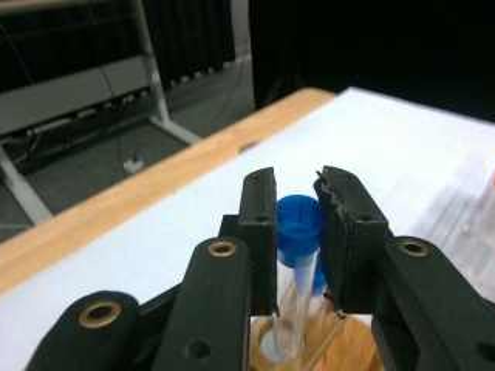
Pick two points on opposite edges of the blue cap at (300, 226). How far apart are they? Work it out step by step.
True size ≈ 1.8 cm
Edge pixels: (300, 195), (300, 263)
Apparent size = 263 - 195 = 68 px
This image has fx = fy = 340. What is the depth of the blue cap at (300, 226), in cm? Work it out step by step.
Distance = focal length · true size / apparent size = 340 · 1.8 / 68 = 9.0 cm
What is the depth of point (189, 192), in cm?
39.2
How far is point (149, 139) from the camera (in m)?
1.75
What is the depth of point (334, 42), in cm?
122.8
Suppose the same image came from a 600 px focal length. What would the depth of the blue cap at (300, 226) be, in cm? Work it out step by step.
Distance = focal length · true size / apparent size = 600 · 1.8 / 68 = 15.9 cm
